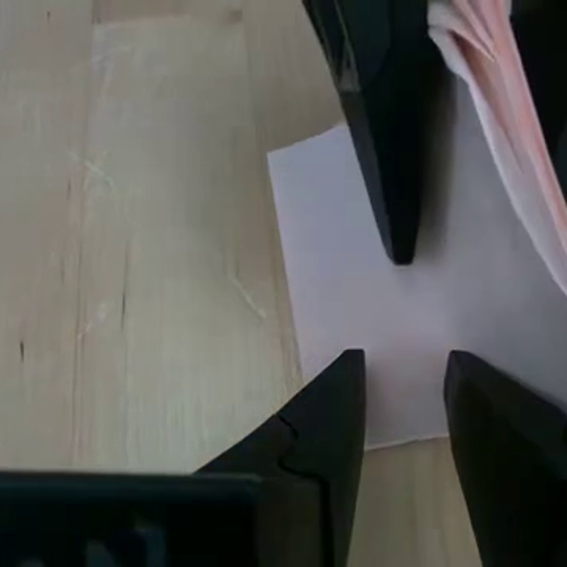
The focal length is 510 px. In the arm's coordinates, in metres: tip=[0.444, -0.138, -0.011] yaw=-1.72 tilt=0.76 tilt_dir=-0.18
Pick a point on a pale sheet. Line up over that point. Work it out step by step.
Pale sheet: pixel (437, 315)
Where the gripper would land: (395, 377)
Gap right in the image ≈ 0.008 m
Gap up in the image ≈ 0.010 m
Image right, in the arm's axes = (cos(yaw), sin(yaw)) = (cos(-1.72), sin(-1.72)) = (-0.149, -0.989)
Image up, in the arm's axes = (-sin(yaw), cos(yaw)) = (0.989, -0.149)
Move = gap right × image right + gap up × image up = 0.008 × (-0.149, -0.989) + 0.010 × (0.989, -0.149) = (0.009, -0.009) m
Target = tip + move = (0.444, -0.138) + (0.009, -0.009) = (0.453, -0.147) m
Distance to move = √(0.009² + (-0.009)²) = 0.013 m
Lined up before moving (within 0.02 m)? 0.013 < 0.02, so yes
